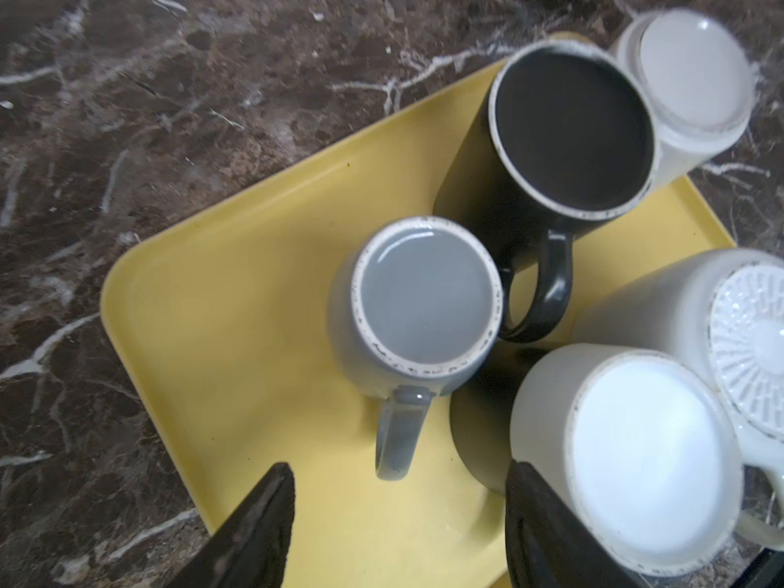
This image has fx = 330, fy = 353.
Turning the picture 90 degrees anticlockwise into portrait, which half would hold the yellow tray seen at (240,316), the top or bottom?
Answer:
Bottom
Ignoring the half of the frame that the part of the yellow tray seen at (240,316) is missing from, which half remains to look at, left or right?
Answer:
Left
